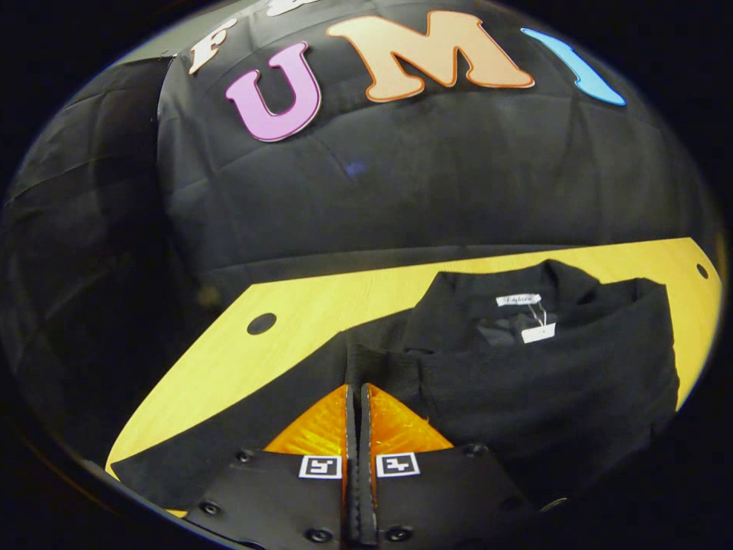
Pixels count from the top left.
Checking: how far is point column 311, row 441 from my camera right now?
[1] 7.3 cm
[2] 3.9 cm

1

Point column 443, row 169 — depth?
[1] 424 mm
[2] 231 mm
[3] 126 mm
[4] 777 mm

1

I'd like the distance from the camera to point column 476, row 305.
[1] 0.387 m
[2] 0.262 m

2

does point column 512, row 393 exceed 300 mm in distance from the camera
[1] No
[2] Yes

1

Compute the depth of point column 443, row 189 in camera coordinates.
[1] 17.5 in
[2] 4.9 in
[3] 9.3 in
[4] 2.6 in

1

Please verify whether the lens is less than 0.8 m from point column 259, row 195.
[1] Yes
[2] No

1

